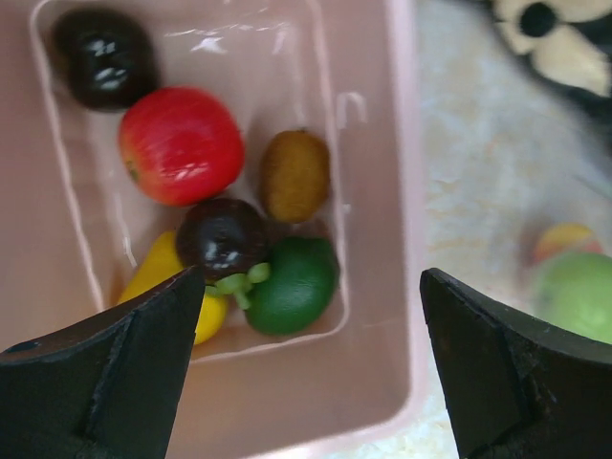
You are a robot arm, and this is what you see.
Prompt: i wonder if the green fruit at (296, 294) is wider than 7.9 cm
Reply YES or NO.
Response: NO

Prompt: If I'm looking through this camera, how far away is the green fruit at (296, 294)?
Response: ~26.8 cm

